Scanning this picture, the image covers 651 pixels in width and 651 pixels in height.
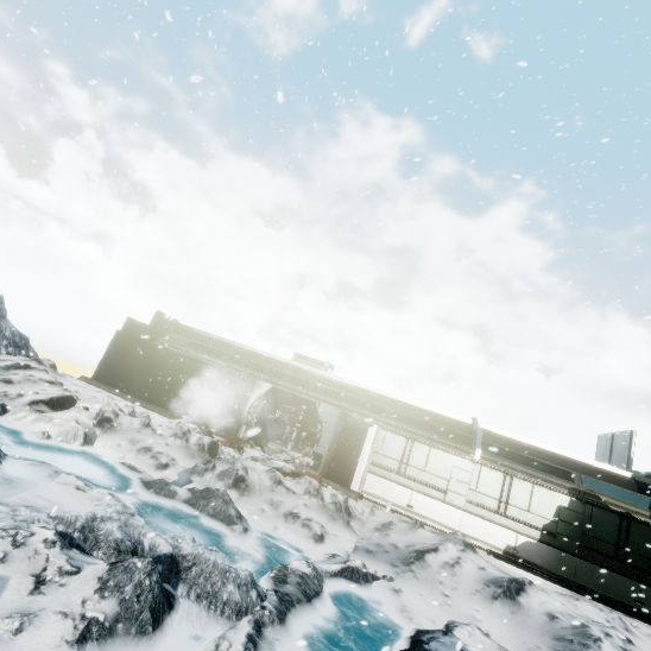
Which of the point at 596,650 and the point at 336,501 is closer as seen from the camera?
the point at 596,650

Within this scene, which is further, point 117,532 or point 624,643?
point 624,643

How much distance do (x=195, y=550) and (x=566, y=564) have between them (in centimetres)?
1306

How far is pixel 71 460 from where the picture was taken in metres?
10.2

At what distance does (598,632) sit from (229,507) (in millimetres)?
8726

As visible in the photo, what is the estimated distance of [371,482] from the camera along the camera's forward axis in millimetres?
15060

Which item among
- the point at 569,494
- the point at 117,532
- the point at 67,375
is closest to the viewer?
the point at 117,532

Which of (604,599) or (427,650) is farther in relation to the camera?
(604,599)

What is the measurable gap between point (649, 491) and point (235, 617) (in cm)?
1725

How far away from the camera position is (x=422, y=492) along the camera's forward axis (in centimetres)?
1465

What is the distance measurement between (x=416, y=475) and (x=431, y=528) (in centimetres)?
178

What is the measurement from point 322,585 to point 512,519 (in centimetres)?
909

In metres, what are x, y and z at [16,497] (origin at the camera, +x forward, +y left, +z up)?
(6.33, 5.27, -2.94)

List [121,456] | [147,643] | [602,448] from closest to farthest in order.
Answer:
[147,643] < [121,456] < [602,448]

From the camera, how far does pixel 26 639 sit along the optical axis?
3.59 m

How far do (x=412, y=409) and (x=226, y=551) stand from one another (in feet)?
38.8

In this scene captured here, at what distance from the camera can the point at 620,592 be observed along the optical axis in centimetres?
1275

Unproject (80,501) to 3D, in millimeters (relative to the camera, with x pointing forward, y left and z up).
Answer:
(7194, 4722, -3408)

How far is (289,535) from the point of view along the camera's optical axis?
10.1 metres

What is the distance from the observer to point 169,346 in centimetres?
1918

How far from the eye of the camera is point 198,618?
17.0 ft

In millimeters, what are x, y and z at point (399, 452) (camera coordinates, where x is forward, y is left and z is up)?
(15239, -2864, -5019)

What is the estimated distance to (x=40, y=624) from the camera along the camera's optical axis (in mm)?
3780
